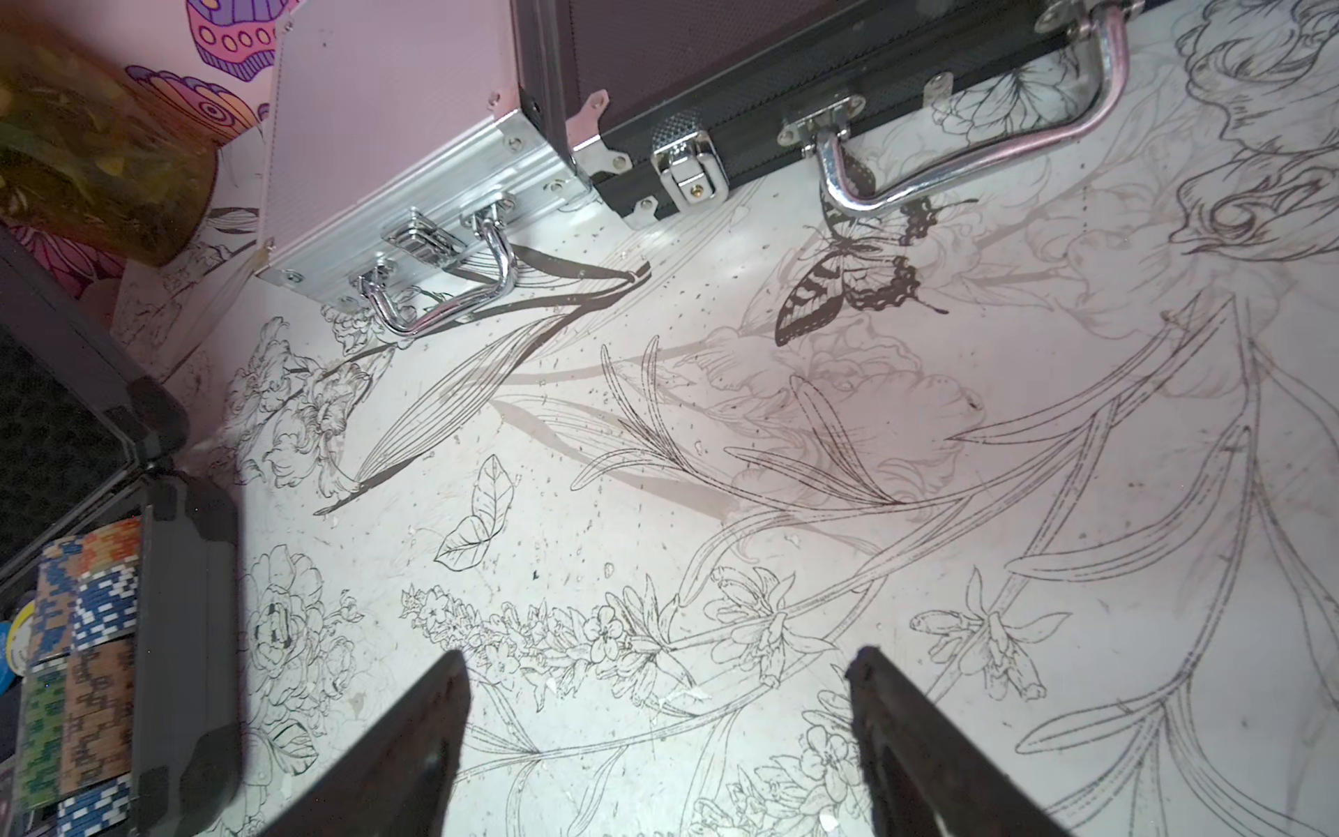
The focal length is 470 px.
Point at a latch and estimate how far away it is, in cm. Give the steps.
Pixel: (685, 161)
Edge pixels: (663, 185), (720, 161)
Apparent size = sqrt((720 - 663)^2 + (185 - 161)^2) = 62 px
Real size ≈ 2.7 cm
Distance = focal length * real size / apparent size = 470 * 2.7 / 62 = 20.5 cm
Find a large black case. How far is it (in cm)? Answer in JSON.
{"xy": [100, 431], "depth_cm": 31.3}
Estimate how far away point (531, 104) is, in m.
0.236
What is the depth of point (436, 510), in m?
0.276
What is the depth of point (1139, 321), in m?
0.162
